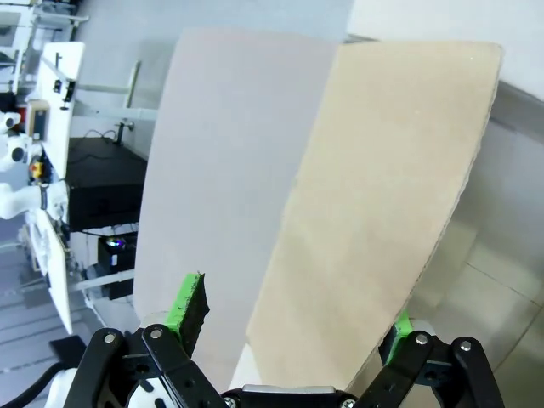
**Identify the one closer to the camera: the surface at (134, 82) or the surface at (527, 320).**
the surface at (527, 320)

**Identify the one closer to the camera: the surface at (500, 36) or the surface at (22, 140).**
the surface at (500, 36)

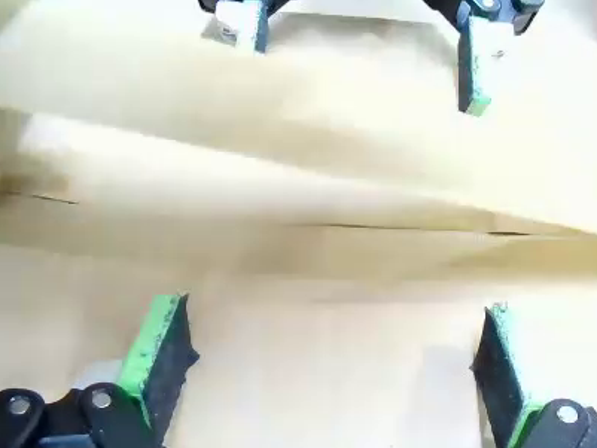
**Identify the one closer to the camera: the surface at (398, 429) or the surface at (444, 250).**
the surface at (398, 429)

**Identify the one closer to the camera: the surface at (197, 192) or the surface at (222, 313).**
the surface at (222, 313)

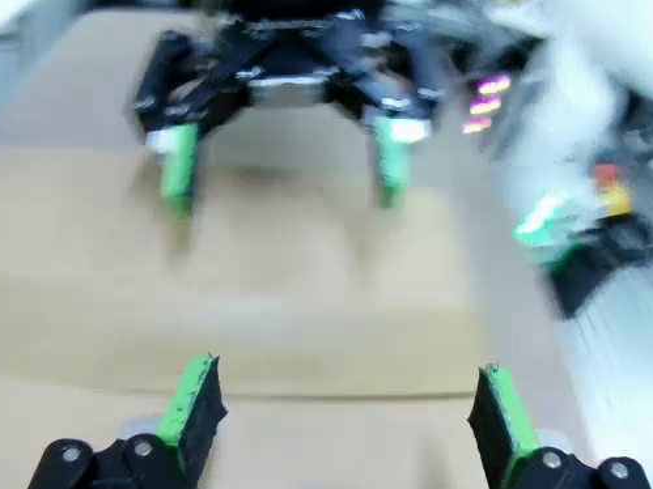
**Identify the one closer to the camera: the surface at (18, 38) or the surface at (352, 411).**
the surface at (352, 411)

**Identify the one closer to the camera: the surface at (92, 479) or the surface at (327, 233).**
the surface at (92, 479)

